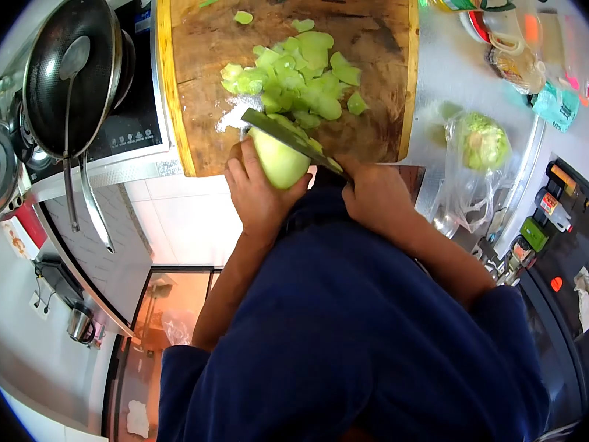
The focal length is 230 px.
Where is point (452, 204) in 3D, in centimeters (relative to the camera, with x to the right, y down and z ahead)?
(35.9, -3.6, 42.2)

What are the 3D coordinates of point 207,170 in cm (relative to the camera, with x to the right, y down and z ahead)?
(-18.0, -10.3, 43.7)

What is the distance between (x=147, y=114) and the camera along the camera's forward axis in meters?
0.37

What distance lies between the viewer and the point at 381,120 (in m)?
0.40

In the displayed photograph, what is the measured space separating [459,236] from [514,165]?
415 millimetres

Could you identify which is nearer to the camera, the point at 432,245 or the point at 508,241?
the point at 432,245

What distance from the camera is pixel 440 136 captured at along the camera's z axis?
1.574 ft

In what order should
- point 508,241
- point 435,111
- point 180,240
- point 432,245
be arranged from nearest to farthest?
point 432,245, point 435,111, point 508,241, point 180,240

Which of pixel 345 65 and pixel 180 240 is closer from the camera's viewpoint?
pixel 345 65

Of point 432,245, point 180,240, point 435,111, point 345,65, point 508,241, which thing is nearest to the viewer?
point 432,245

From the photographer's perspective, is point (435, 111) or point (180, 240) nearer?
point (435, 111)

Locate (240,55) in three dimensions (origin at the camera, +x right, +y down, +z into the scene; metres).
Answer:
(-0.096, -0.284, 0.306)

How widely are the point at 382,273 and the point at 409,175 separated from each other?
1.895 feet

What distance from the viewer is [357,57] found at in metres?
0.32

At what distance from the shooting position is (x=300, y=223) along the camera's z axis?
367 mm

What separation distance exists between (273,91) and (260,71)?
45mm

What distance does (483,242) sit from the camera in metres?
0.71

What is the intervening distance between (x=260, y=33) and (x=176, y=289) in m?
2.23

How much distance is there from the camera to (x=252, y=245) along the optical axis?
34.9cm

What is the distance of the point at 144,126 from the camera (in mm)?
382

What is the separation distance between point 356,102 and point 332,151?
0.365ft

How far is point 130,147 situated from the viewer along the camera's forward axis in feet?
1.32

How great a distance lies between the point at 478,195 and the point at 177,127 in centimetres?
63.1
